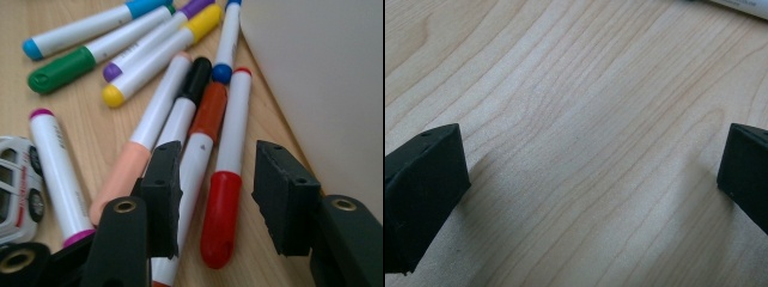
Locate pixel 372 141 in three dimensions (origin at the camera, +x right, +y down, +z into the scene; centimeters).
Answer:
(7.8, -0.1, 11.0)

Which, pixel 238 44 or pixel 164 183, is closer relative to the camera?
pixel 164 183

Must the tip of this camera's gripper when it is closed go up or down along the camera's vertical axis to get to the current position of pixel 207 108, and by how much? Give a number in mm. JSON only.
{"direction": "up", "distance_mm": 29}

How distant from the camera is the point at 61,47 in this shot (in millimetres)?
209

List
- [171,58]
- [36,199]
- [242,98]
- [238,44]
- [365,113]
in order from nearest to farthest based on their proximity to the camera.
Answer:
[365,113], [36,199], [242,98], [171,58], [238,44]

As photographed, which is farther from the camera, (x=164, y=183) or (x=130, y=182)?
(x=130, y=182)

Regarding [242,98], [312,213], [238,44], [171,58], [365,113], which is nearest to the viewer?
[312,213]

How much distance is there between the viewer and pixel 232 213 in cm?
13.2

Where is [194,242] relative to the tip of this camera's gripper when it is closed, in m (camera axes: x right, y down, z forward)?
(-0.009, 0.045, 0.024)

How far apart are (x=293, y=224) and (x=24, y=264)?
0.066 meters

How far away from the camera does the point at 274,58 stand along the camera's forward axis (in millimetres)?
178

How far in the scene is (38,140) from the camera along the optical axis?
0.500 feet

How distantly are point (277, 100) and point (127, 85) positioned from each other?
106 millimetres

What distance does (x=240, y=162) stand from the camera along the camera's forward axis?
5.90 inches

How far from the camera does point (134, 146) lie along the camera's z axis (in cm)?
14.9

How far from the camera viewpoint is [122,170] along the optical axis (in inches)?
5.55

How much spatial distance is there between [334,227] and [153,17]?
0.216m

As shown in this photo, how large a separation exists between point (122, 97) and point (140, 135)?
4.0cm

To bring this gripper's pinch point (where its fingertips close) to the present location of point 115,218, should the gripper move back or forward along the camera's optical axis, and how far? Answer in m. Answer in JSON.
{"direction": "back", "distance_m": 0.048}

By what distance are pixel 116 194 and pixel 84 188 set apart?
0.028 metres

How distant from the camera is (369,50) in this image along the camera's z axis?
104 millimetres

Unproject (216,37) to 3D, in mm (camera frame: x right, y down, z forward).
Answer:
(23, -94, 230)

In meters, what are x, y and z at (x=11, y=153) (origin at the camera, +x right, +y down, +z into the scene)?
(-0.090, 0.005, 0.131)

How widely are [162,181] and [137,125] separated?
0.308 feet

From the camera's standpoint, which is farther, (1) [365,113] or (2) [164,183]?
(1) [365,113]

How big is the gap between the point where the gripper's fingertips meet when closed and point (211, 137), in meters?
0.046

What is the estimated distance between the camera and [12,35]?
8.80 inches
